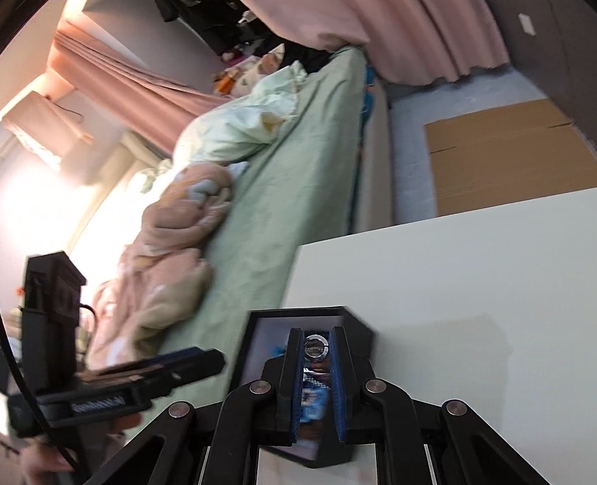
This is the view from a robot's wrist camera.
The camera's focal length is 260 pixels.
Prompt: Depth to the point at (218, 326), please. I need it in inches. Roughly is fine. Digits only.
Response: 14

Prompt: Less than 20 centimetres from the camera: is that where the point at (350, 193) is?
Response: no

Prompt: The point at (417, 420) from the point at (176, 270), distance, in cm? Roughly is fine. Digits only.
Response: 45

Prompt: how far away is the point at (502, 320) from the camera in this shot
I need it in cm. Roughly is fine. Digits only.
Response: 14

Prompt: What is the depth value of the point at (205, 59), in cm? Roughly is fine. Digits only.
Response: 185

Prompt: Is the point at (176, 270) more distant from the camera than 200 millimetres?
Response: yes

